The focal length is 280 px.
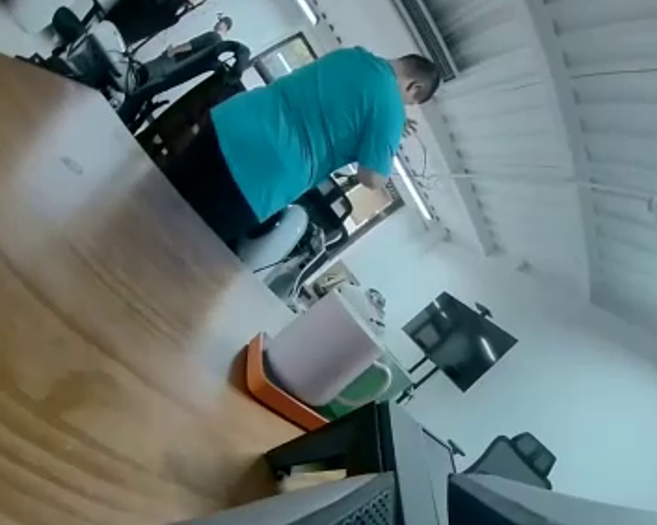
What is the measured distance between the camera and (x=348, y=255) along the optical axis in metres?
4.762

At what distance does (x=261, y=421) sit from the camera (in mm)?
202

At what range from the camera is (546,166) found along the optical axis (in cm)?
201.1

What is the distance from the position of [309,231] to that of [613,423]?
2.580m

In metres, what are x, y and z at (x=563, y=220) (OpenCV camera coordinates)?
(2.184, -0.531, 2.117)

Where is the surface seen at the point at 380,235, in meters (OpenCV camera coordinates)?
(0.836, -0.459, 4.676)

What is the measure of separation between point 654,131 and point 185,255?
2288 mm

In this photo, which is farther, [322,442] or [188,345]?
[188,345]

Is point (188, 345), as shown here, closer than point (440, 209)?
Yes

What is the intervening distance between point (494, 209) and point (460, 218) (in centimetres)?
78.9

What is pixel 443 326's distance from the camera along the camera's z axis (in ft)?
8.786

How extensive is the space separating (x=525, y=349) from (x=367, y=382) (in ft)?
9.197

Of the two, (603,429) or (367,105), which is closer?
(367,105)

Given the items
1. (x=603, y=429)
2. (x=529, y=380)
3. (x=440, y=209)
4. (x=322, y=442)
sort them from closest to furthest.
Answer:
(x=322, y=442) < (x=603, y=429) < (x=529, y=380) < (x=440, y=209)

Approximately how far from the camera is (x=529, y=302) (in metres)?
2.592

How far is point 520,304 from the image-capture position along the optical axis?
2663 millimetres

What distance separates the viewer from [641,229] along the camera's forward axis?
1.309 meters

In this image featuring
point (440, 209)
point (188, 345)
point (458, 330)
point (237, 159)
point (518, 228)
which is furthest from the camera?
point (440, 209)

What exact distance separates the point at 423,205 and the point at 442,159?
1.151 m

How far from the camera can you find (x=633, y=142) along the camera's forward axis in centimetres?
111.6

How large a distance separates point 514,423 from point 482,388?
0.500m

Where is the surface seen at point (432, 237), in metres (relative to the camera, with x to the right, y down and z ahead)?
(1.727, -0.476, 4.608)

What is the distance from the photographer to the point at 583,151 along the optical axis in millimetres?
1522
